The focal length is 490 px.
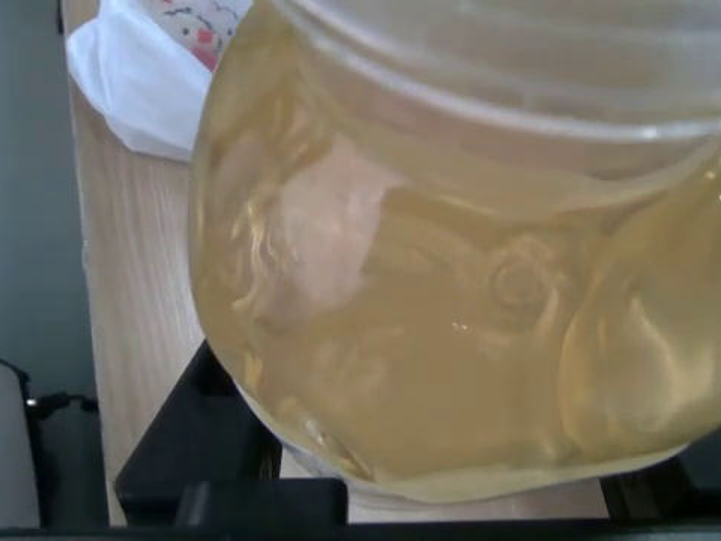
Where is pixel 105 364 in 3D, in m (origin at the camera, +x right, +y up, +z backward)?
(-0.159, -0.059, -0.312)

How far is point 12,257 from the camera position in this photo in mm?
1027

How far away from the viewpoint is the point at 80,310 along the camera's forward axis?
3.380 feet

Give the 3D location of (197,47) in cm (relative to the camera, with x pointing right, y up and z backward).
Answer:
(-15.5, 21.3, -47.4)

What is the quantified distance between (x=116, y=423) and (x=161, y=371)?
39mm

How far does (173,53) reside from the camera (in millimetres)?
350

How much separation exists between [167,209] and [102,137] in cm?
8.3

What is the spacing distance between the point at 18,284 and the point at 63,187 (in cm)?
27.2

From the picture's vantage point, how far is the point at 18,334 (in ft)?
3.126

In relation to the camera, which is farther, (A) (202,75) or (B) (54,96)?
(B) (54,96)

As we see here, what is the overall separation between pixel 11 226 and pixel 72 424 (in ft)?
1.505

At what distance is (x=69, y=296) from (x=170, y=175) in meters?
0.774

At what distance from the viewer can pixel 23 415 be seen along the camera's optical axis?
2.554ft

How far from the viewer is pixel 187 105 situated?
370mm

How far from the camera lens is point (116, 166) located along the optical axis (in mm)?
391

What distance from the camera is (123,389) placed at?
0.308 m

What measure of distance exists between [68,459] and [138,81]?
0.776 meters

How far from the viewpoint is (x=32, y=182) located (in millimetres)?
1133

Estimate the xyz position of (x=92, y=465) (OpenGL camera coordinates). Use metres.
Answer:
(-0.472, -0.343, -0.881)
